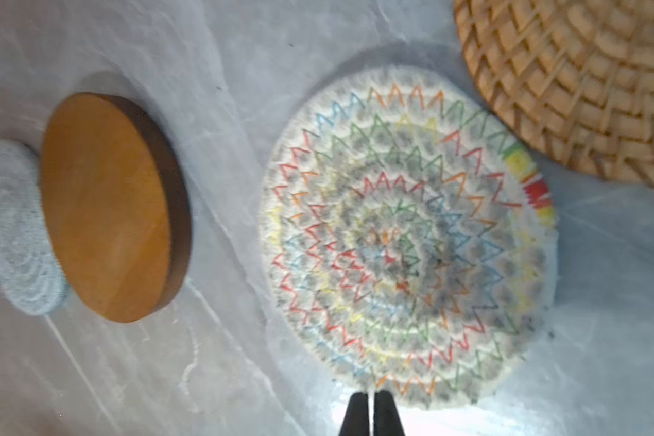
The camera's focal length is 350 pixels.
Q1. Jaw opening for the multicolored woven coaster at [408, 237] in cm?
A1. ~10.1 centimeters

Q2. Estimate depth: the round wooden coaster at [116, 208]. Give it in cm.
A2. ~16.7 centimeters

